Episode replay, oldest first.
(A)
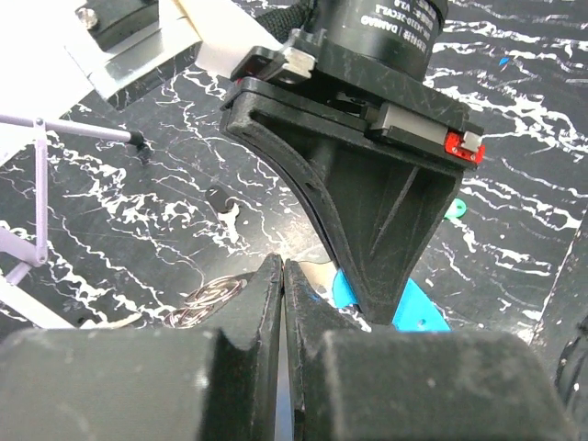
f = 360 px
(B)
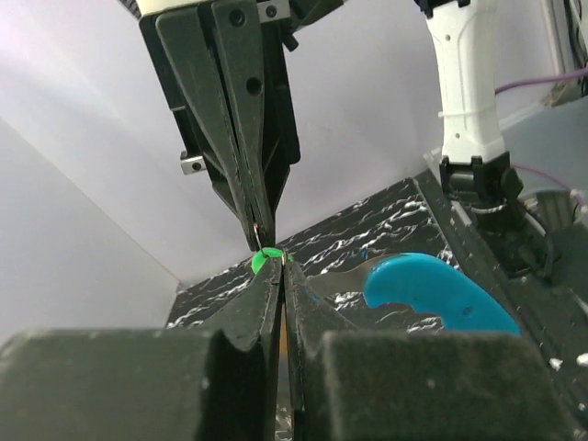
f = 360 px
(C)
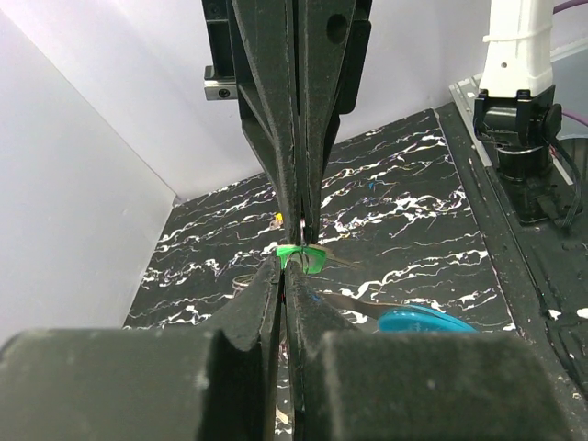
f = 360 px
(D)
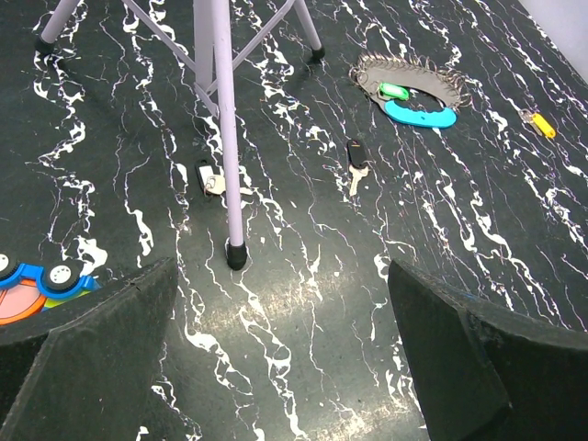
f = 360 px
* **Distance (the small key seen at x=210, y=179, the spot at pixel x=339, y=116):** 20.6 cm
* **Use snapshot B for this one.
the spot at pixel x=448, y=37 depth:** 42.3 cm
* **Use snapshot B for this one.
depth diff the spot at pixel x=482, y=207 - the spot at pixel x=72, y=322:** -24.1 cm
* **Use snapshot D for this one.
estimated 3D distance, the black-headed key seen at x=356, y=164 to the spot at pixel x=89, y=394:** 42.4 cm
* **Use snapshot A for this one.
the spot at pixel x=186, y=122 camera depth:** 52.0 cm
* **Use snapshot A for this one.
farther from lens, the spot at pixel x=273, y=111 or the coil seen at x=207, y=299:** the coil seen at x=207, y=299
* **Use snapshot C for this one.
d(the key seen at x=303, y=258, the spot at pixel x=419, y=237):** 44.0 cm
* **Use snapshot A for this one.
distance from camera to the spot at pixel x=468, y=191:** 37.8 cm
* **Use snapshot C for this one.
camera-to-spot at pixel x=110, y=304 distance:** 76.0 cm
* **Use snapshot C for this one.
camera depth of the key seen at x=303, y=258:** 14.7 cm
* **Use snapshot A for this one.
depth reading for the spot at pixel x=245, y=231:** 40.4 cm
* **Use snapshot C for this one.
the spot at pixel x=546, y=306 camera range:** 40.4 cm
